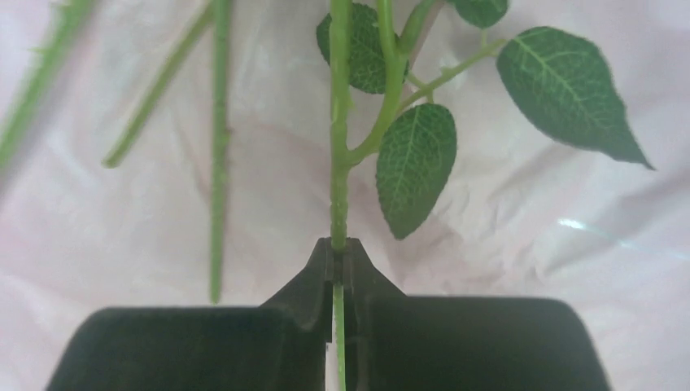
Before grasping the stem at x=173, y=63, should you move the gripper right? Write 1 for yes and 0 for no.
0

Along the viewing direction, how far away is the stem at x=173, y=63? Report lengths in inches. Digits only.
5.1

